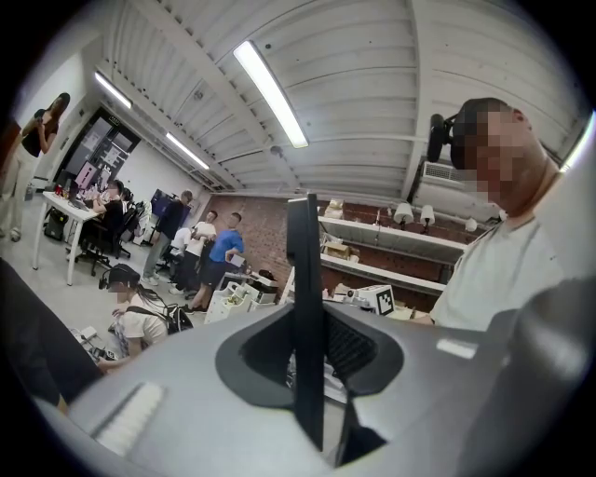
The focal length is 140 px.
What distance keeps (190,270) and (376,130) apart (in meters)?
3.489

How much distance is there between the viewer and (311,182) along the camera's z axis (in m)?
2.804

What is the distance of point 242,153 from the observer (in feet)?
8.059

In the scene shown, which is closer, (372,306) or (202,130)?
(372,306)

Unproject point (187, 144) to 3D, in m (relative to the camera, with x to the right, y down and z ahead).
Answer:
(-2.614, -2.130, 2.381)

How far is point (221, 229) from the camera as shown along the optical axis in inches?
140.00

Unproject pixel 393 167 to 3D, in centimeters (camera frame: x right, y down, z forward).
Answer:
(133.1, -100.5, 169.3)

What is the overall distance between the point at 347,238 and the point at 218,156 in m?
3.426

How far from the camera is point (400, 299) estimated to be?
4.886 feet

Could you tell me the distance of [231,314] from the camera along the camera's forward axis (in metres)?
1.397

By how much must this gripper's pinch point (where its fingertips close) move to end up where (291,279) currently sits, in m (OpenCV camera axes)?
(-0.118, 0.418, 1.422)

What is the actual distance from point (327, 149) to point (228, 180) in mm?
3019

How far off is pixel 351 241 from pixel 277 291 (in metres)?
1.371

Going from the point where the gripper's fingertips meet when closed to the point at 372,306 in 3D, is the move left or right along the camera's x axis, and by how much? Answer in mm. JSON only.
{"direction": "right", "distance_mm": 142}

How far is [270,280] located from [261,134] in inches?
86.61

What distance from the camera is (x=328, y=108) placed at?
1.262 m

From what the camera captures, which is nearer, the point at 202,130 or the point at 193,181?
the point at 202,130

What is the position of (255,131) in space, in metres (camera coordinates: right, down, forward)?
(-0.677, -1.576, 1.769)

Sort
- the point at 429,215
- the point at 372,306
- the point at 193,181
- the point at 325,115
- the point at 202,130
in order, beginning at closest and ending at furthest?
the point at 372,306 < the point at 429,215 < the point at 325,115 < the point at 202,130 < the point at 193,181

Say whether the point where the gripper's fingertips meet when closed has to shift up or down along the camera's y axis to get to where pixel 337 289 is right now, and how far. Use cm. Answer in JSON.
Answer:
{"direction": "down", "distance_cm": 58.6}

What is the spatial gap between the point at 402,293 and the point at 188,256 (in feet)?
10.974

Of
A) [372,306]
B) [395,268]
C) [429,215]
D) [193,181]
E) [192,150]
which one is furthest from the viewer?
[193,181]

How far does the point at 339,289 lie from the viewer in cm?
162.8

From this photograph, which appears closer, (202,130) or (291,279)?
(291,279)

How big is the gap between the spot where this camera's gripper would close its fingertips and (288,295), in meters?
1.537

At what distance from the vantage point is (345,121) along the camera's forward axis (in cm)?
135.6

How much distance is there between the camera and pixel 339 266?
70.11 inches
